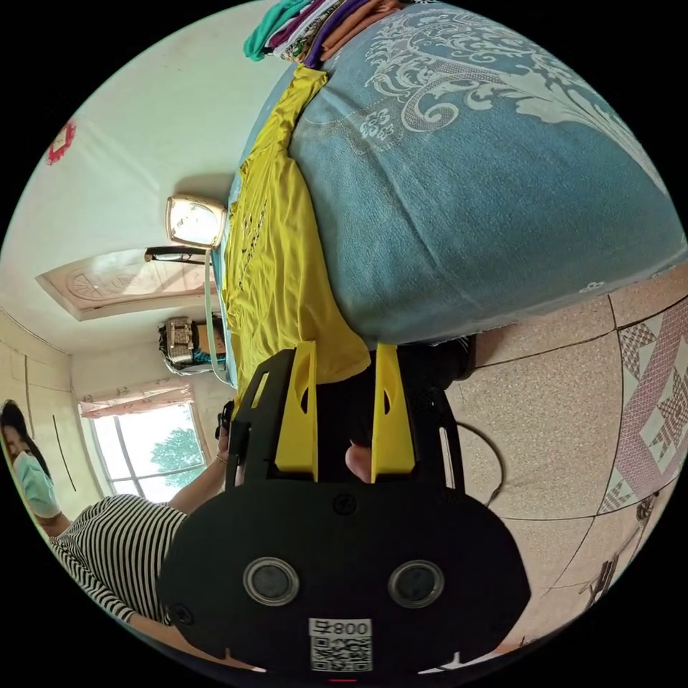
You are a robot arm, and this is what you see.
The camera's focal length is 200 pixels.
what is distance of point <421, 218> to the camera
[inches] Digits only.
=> 4.1
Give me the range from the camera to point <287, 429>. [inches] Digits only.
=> 2.7
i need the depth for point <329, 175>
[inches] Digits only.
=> 6.8
